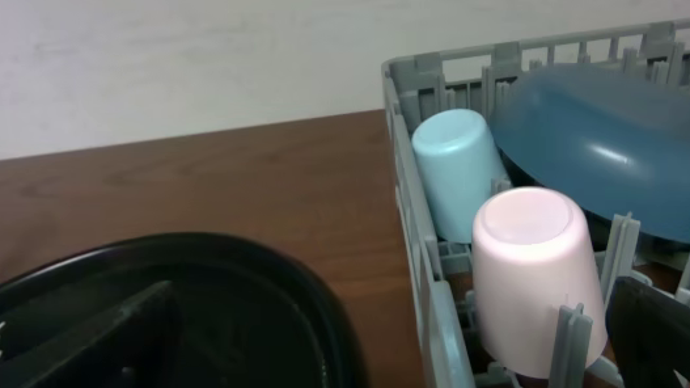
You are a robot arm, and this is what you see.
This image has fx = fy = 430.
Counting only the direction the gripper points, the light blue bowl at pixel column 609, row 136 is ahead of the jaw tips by 17.4 cm.
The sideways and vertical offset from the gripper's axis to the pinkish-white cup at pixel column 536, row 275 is 6.7 cm right and 6.1 cm down.
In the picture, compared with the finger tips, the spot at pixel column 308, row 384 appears lower.
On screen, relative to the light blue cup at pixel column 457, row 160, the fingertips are lower.
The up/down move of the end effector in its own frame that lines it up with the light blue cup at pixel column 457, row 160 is 5.2 cm down.
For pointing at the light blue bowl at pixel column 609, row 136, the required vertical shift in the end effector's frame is down.
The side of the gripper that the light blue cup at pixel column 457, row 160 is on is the right.
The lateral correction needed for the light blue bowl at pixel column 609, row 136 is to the right.
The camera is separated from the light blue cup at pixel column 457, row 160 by 29.7 cm.
